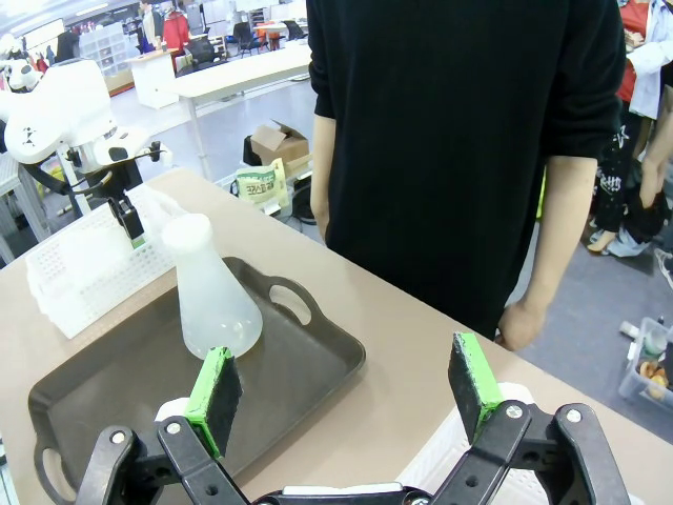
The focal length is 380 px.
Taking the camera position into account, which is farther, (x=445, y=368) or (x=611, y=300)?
(x=611, y=300)

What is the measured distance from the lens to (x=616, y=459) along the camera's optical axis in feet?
0.96

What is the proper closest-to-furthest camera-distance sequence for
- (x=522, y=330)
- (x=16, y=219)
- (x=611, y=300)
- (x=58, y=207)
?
(x=522, y=330) → (x=611, y=300) → (x=16, y=219) → (x=58, y=207)

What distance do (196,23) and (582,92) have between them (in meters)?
6.72

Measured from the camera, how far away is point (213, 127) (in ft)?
12.22

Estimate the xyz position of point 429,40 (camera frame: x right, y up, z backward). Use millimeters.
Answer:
(99, 236, -352)

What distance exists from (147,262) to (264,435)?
33.5cm

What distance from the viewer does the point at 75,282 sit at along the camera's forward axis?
0.58 m

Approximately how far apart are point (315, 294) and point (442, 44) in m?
0.36

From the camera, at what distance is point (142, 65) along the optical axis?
4.25 meters

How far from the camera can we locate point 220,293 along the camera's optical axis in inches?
15.87

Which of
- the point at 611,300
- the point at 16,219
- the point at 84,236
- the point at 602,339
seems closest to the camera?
the point at 84,236

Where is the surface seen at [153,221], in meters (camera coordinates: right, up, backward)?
(-0.369, 0.081, -0.701)

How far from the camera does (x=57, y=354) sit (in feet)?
1.50

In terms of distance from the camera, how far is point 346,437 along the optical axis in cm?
36.8

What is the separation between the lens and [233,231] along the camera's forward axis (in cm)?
66.0

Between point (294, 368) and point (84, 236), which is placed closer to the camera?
point (294, 368)

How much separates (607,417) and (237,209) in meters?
0.69

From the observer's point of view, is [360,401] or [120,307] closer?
[360,401]

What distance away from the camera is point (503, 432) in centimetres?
8.1

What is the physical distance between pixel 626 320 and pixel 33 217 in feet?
10.35

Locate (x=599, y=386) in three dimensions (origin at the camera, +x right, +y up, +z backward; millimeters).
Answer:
(1007, -479, -1160)

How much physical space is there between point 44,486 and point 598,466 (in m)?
0.48
